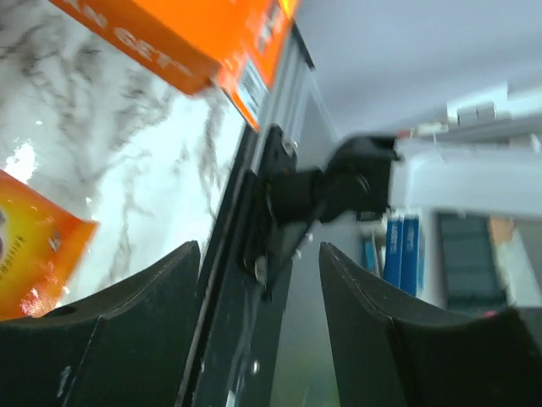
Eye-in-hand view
Check: the spot at pixel x=47, y=210 nearer than 3 inches to camera?
No.
Q: distance between the spot at pixel x=13, y=181 and the spot at pixel x=524, y=149 (inches)?
15 inches.
nearer the camera? the spot at pixel x=499, y=87 or the spot at pixel x=524, y=149
The spot at pixel x=524, y=149.
